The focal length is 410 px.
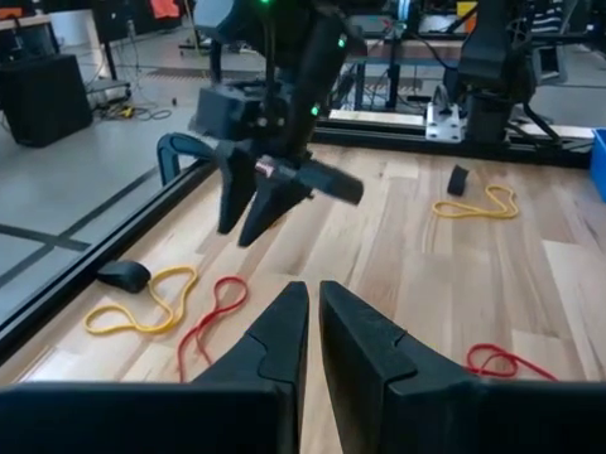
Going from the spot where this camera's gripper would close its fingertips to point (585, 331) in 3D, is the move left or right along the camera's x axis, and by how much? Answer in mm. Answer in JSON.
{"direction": "right", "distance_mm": 216}

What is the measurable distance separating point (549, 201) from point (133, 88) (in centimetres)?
463.5

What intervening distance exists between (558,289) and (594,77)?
4342 mm

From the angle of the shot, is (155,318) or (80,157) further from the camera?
(80,157)

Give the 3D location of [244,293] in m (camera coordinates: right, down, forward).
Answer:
(-0.053, 0.059, 0.361)

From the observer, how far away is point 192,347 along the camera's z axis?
1.018 ft

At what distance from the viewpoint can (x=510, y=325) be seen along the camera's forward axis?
0.333 m

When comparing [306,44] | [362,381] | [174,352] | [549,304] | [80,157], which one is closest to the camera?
[362,381]

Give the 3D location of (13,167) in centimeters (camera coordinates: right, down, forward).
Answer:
(-201.9, -41.8, 271.6)

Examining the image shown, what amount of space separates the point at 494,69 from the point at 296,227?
1.067 ft

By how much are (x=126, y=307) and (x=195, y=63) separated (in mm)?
5428

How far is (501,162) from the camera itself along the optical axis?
0.604 meters

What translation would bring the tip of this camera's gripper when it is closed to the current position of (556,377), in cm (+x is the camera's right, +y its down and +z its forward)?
(17.2, 8.5, 18.2)

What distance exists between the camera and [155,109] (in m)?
3.778

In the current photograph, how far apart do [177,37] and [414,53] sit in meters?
5.236

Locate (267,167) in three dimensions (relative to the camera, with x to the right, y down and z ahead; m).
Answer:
(-0.032, -0.052, 0.354)

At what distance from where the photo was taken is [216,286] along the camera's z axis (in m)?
0.370

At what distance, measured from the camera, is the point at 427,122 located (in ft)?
2.210

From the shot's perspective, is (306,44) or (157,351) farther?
(306,44)

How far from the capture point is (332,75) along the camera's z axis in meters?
0.341

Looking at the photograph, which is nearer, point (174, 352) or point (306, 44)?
point (174, 352)

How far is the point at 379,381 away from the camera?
6.2 cm

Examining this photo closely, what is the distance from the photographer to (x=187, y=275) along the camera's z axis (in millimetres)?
384

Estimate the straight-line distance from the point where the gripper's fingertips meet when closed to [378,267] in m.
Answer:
0.294

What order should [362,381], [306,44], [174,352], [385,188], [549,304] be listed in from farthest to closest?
[385,188] > [549,304] > [306,44] > [174,352] > [362,381]

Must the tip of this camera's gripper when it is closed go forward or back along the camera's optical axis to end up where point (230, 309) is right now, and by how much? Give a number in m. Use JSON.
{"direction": "forward", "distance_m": 0.236}

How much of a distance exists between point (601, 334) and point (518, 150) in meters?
0.335
